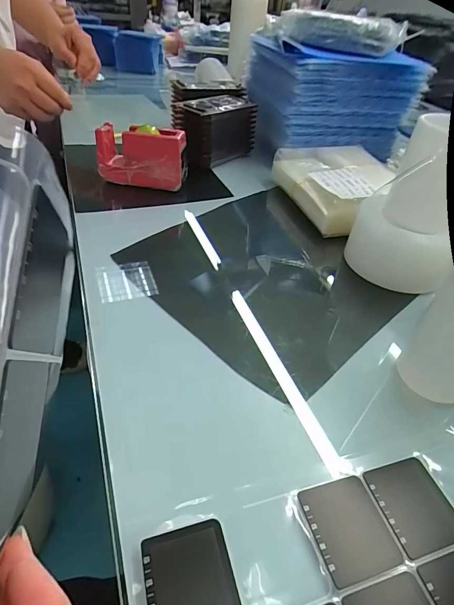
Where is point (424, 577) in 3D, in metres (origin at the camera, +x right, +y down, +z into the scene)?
(0.120, 0.167, 0.219)

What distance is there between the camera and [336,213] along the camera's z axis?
0.494 metres

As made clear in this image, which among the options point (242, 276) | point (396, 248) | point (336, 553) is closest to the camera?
point (336, 553)

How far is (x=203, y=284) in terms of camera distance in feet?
6.147

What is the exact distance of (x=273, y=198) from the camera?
65.5 centimetres

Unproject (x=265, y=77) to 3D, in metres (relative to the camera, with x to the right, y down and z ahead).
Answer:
(0.074, -0.434, 0.696)

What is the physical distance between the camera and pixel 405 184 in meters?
0.371

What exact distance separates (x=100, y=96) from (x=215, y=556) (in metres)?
1.224

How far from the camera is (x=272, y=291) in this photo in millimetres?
1827

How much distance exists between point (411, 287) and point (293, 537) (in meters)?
0.309

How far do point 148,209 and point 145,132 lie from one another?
0.386 feet

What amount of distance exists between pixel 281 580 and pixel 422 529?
0.102m

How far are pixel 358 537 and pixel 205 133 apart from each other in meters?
0.605

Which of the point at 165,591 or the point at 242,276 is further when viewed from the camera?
the point at 242,276

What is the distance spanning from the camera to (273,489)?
0.819 ft

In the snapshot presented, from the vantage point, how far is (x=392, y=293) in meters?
0.443

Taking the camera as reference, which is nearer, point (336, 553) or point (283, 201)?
point (336, 553)

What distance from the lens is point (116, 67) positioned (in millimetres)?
1343

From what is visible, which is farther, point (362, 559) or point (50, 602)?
point (362, 559)

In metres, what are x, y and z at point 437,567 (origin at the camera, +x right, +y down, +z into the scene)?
(0.130, 0.164, 0.224)

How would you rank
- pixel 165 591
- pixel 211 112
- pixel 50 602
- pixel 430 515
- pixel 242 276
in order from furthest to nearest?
1. pixel 242 276
2. pixel 211 112
3. pixel 430 515
4. pixel 165 591
5. pixel 50 602

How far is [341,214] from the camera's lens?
0.493 metres

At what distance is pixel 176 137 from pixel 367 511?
510mm
